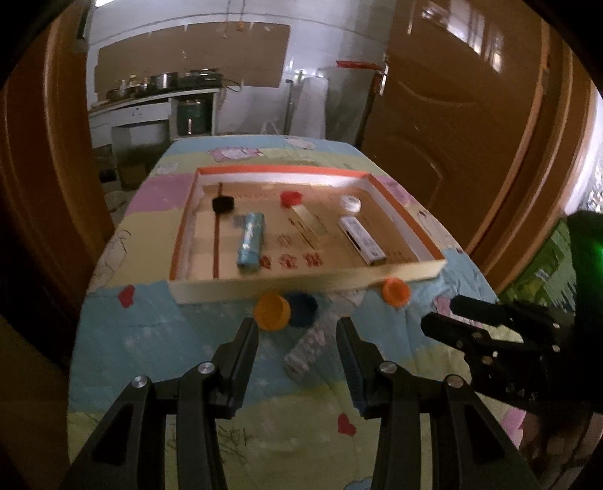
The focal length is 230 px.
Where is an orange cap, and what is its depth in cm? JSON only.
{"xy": [395, 292], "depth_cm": 22.3}
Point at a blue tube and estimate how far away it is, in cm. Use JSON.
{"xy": [251, 241], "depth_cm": 23.4}
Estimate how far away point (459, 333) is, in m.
0.117
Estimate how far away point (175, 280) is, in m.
0.178
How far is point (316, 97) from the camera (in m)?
1.162
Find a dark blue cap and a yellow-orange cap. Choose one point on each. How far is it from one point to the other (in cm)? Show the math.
Dark blue cap: at (302, 308), depth ≈ 19.0 cm
Yellow-orange cap: at (272, 311), depth ≈ 18.2 cm
Gap across the image ≈ 2.4 cm
Depth gap = 19.0 − 18.2 = 0.8 cm
Distance = √(gap across the image² + depth gap²) = √(2.4² + 0.8²) = 2.5 cm
